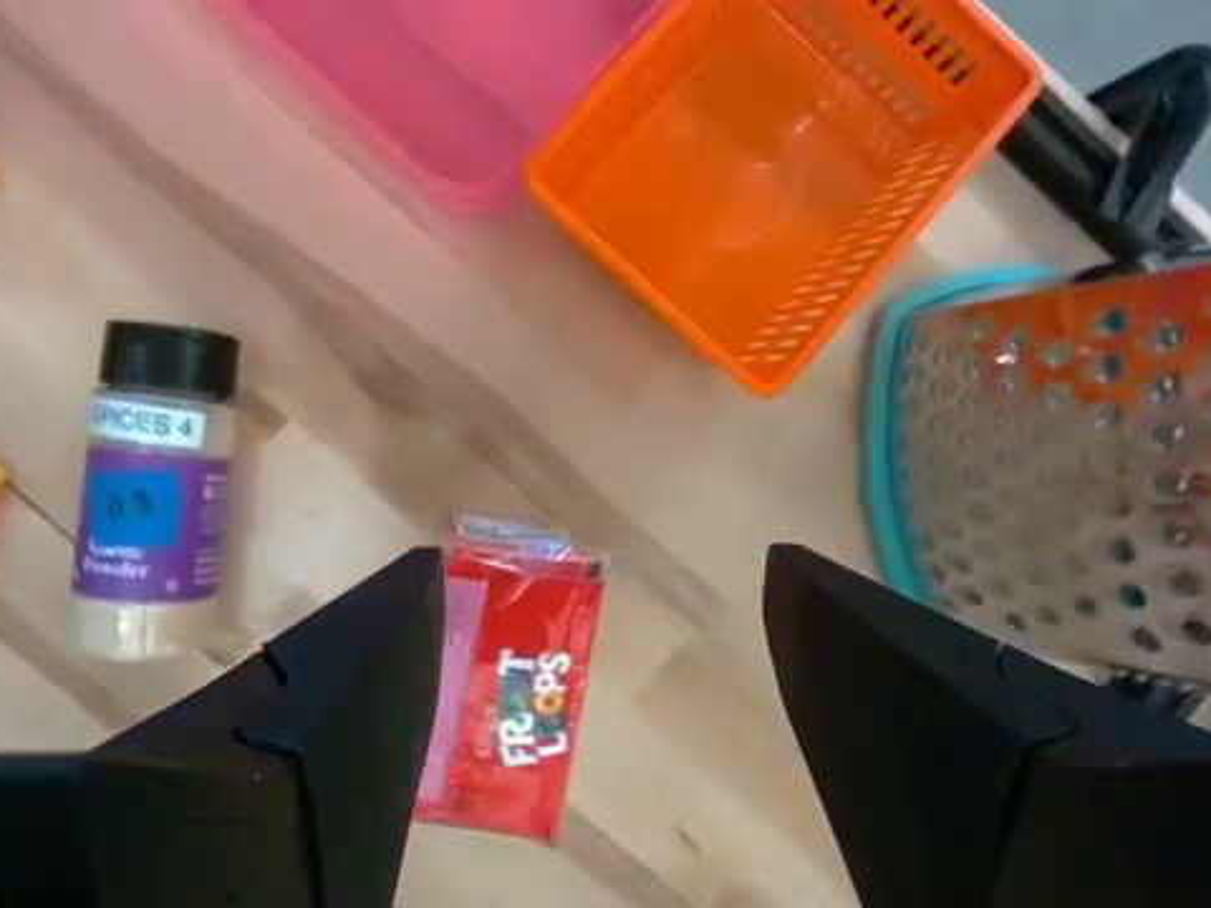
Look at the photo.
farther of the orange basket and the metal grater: orange basket
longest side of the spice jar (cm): 11
